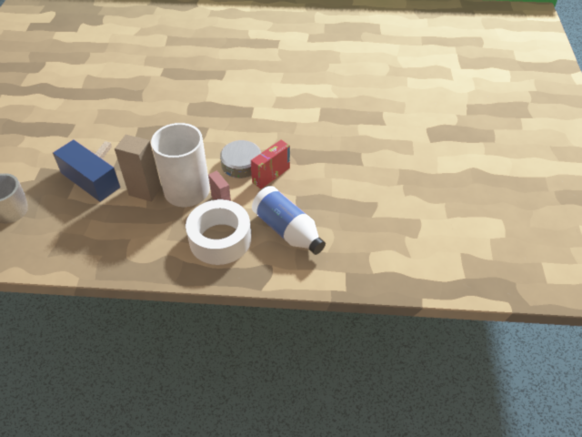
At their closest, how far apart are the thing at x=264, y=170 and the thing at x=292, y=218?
Around 48 mm
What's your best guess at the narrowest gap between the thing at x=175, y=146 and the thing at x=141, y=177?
Around 6 mm
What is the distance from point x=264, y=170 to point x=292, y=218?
Around 147 mm
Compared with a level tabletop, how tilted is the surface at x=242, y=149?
Around 0°
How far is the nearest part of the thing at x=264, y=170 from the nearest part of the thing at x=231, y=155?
Around 11 mm
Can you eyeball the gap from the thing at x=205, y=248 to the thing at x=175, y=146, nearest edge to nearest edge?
Around 46 mm
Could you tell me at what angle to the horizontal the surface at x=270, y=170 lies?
Around 90°
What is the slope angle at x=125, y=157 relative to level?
Around 90°
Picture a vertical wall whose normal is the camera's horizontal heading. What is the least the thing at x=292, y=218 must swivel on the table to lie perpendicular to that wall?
Around 41°
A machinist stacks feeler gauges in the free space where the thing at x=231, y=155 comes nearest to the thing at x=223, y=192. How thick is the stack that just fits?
Around 46 mm
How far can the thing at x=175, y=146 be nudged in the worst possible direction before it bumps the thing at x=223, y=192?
Around 9 mm
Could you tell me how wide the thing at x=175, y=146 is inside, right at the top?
Around 86 mm
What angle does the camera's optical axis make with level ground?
Around 50°
